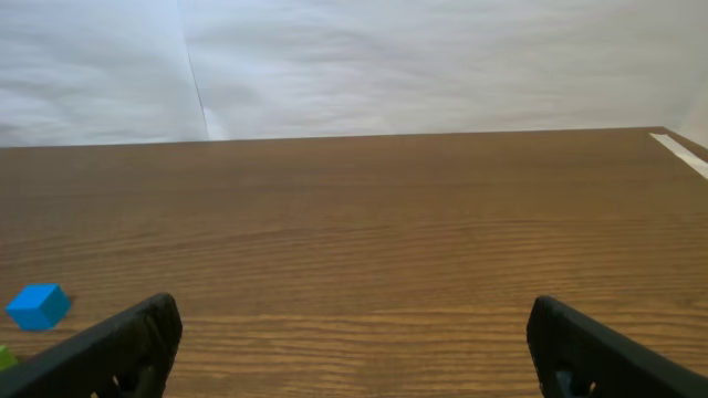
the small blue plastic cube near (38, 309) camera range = 298 mm
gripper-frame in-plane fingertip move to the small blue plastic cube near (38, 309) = left: 263 mm, down: 145 mm
